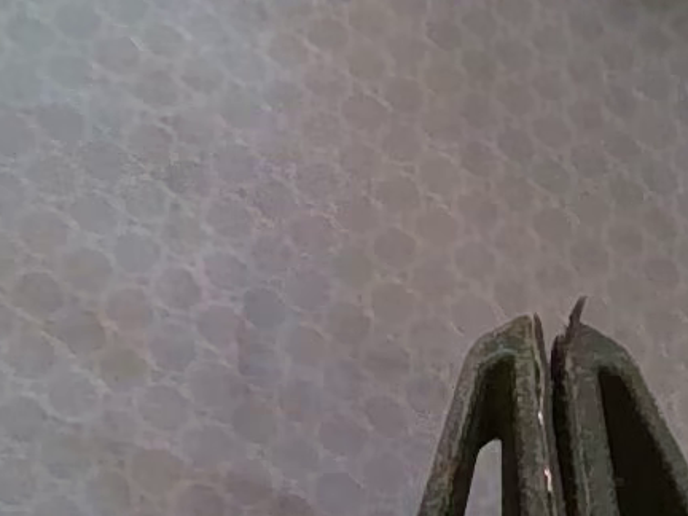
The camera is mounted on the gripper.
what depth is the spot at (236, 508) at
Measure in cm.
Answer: 15.4 centimetres
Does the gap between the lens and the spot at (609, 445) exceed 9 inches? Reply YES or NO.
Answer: NO
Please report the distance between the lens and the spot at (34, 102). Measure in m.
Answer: 0.167 metres
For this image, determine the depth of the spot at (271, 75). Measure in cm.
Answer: 17.4 centimetres
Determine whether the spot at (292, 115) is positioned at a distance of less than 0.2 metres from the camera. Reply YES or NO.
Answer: YES
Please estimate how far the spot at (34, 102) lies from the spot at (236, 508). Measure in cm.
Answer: 6.9 centimetres
